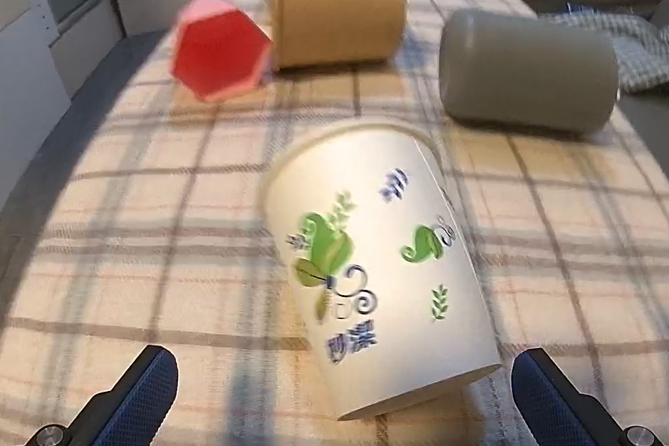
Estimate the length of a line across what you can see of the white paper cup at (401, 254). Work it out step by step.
Actual size ≈ 5.4 cm
Opposite edges: (292, 291), (461, 235)
Apparent size = √((461 − 292)² + (291 − 235)²) = 178 px
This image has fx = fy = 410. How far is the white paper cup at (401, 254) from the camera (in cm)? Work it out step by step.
Depth = focal length × actual size ÷ apparent size = 410 × 5.4 ÷ 178 = 12.4 cm
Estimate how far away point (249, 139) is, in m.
0.233
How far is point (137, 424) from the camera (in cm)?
8.1
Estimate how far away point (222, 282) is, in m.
0.172
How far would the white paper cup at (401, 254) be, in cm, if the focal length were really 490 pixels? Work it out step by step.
Depth = focal length × actual size ÷ apparent size = 490 × 5.4 ÷ 178 = 14.9 cm
